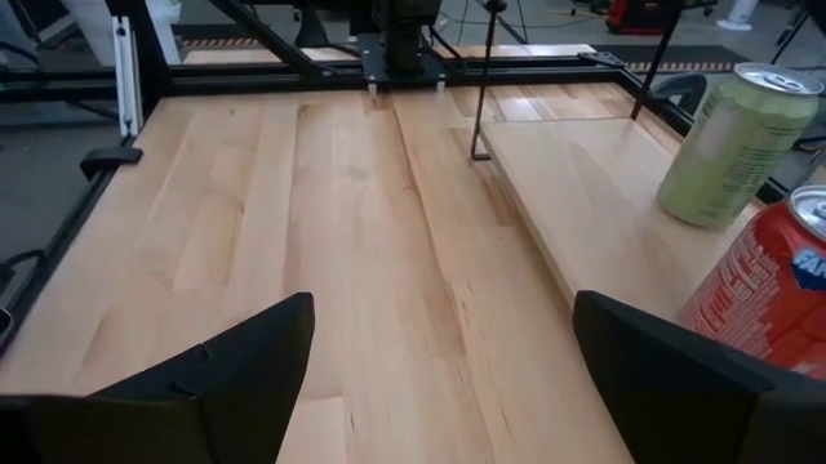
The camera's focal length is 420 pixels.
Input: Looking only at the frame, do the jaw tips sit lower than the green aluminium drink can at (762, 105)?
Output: yes
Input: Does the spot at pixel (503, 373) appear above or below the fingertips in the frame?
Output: below
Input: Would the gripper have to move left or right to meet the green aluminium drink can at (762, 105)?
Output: right
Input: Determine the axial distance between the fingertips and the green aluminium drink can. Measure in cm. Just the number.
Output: 21.0
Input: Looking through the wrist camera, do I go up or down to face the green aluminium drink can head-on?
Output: up
